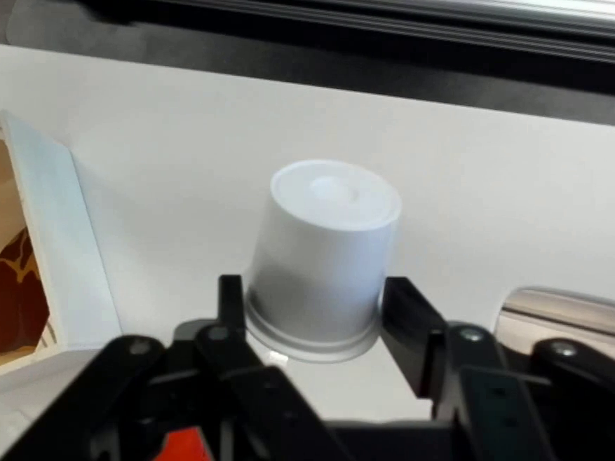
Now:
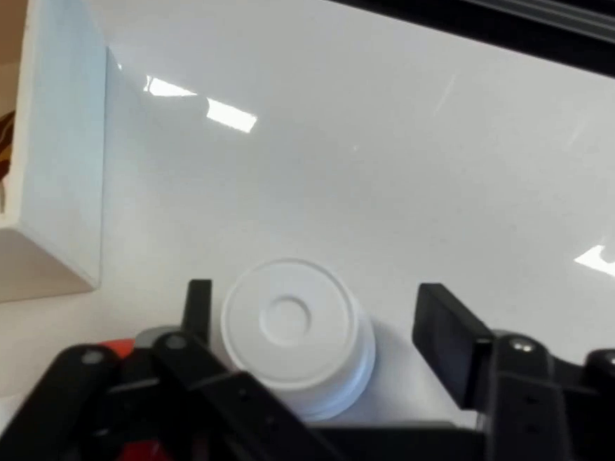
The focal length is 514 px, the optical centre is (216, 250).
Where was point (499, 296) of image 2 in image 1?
hidden
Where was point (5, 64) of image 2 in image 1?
[1, 185]
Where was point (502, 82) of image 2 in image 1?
[370, 117]
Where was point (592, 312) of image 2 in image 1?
[453, 285]
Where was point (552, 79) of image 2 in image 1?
[405, 107]
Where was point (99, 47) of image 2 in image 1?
[66, 157]
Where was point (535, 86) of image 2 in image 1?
[394, 116]
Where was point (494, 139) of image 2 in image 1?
[371, 167]
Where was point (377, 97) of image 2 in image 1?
[283, 150]
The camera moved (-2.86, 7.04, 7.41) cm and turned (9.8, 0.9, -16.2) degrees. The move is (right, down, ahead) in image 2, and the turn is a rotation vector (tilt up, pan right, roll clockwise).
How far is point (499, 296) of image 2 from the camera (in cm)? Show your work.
Same point in image 1: hidden, so can't triangulate
Estimated depth ≈ 18.1 cm
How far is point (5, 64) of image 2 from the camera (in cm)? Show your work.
Same point in image 1: (1, 185)
Lens distortion: small
With the camera's turn undone = (1, 185) rotated by (-9.8, -0.9, 16.2) degrees = (9, 214)
Disparity in y = 214 - 64 = 150 px
Pixels from centre = 214 - 250 = -36 px
Depth = (focal length · move down - pixels from centre · move ahead) / disparity = (514 · 7.04 - (-36) · 7.41) / 150 = (3618.56 - (-266.76)) / 150 = 3885.32 / 150 = 25.9 cm
